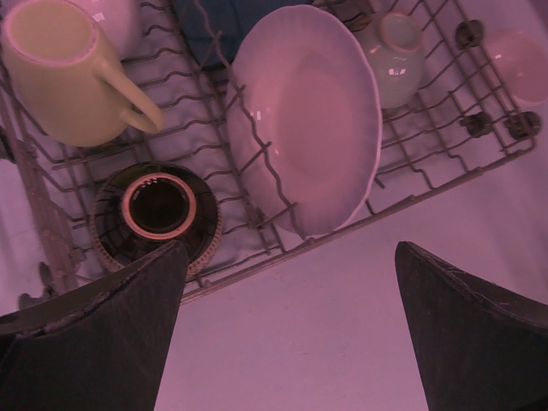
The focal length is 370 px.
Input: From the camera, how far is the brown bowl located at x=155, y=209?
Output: approx. 11.1 inches
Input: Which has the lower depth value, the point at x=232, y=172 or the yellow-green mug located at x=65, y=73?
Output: the yellow-green mug located at x=65, y=73
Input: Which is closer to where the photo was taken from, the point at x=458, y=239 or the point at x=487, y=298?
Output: the point at x=487, y=298
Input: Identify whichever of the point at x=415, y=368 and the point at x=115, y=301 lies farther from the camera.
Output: the point at x=415, y=368
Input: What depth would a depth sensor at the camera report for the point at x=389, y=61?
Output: approx. 15.5 inches
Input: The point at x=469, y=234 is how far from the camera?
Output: approx. 16.8 inches
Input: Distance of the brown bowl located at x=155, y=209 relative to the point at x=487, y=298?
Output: approx. 9.6 inches
